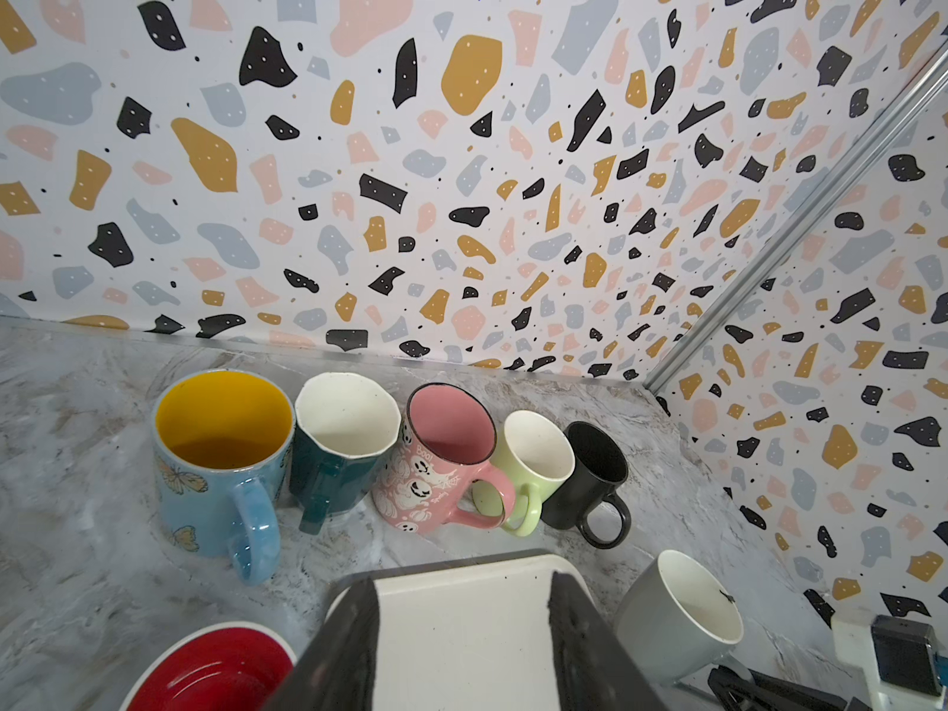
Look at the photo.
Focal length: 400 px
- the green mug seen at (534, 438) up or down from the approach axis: down
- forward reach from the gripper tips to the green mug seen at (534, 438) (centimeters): 30
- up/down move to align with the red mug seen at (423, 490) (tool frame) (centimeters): down 15
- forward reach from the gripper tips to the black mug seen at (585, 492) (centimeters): 27
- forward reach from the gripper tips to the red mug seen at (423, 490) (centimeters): 21
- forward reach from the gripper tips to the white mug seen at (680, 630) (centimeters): 15
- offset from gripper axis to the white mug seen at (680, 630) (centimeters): right 18, down 24
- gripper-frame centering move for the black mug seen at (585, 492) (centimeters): right 14, down 22
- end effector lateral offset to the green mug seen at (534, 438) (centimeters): right 8
